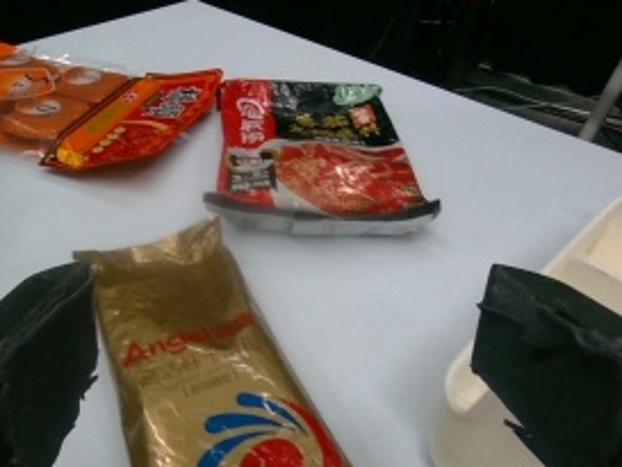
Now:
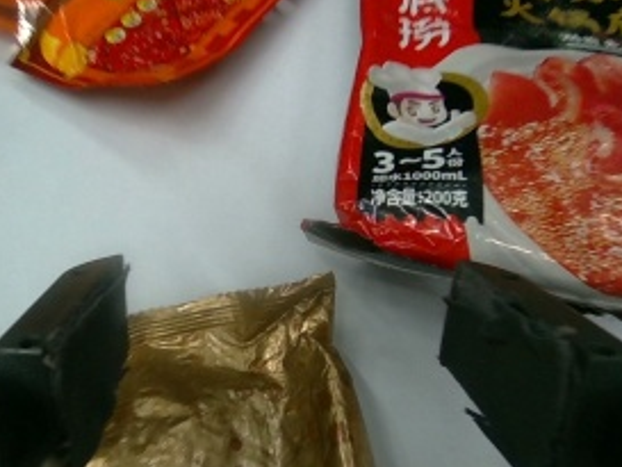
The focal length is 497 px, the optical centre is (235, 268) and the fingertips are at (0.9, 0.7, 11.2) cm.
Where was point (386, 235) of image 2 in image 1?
[238, 198]
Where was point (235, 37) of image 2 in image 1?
[162, 145]
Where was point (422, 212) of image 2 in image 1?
[252, 189]
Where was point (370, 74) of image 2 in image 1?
[228, 150]
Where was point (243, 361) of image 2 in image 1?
[183, 261]
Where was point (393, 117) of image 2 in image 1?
[239, 164]
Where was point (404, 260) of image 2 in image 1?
[247, 206]
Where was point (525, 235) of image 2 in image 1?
[294, 193]
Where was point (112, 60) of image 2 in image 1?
[97, 159]
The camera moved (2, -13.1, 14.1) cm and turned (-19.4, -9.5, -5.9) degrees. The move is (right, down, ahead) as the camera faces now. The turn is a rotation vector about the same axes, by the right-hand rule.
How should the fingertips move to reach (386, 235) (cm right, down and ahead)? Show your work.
Same point in image 1: (238, 198)
Lens distortion: small
With the camera's turn undone = (238, 198) rotated by (19.4, 9.5, 5.9) degrees = (345, 13)
Disparity in y = 13 - 235 = -222 px
Pixels from centre = 13 - 268 = -255 px
Depth = (focal length * move down - pixels from centre * move ahead) / disparity = (497 * (-13.1) - (-255) * 14.1) / (-222) = (-6510.7 - (-3595.5)) / (-222) = -2915.2 / (-222) = 13.1 cm
Right of the camera = (x - centre x) * depth / focal length = (386 - 235) * 13.1 / 497 = 4.0 cm
Down from the camera = (y - centre y) * depth / focal length = (235 - 268) * 13.1 / 497 = -0.9 cm
Offset = (right, down, depth) - fingertips = (4.0, -0.9, 13.1) - (0.9, 0.7, 11.2) = (3.1, -1.6, 1.9) cm
Between the fingers? no
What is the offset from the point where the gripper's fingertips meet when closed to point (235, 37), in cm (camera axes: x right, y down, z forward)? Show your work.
Same point in image 1: (162, 145)
Lens distortion: small
With the camera's turn undone = (162, 145) rotated by (19.4, 9.5, 5.9) degrees = (265, -60)
Disparity in y = -60 - 37 = -97 px
Pixels from centre = -60 - 268 = -328 px
Depth = (focal length * move down - pixels from centre * move ahead) / disparity = (497 * (-13.1) - (-328) * 14.1) / (-97) = (-6510.7 - (-4624.8)) / (-97) = -1885.9 / (-97) = 19.4 cm
Right of the camera = (x - centre x) * depth / focal length = (235 - 235) * 19.4 / 497 = 0.0 cm
Down from the camera = (y - centre y) * depth / focal length = (37 - 268) * 19.4 / 497 = -9.0 cm
Offset = (right, down, depth) - fingertips = (0.0, -9.0, 19.4) - (0.9, 0.7, 11.2) = (-0.9, -9.7, 8.2) cm
Between the fingers? no
